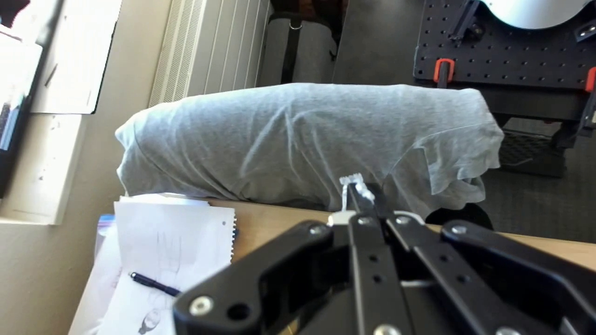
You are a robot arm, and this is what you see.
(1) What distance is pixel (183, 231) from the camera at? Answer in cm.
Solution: The depth of pixel (183, 231) is 57.9cm.
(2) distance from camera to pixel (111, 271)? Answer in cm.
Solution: In this image, the depth of pixel (111, 271) is roughly 61.7cm.
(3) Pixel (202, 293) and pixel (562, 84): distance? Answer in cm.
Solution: Straight-line distance, pixel (202, 293) to pixel (562, 84): 61.9cm.
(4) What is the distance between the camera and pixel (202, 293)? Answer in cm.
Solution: From the lens, pixel (202, 293) is about 9.0cm away.
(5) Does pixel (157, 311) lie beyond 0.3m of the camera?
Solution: yes
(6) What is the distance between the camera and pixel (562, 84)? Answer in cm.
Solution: From the lens, pixel (562, 84) is about 51.6cm away.
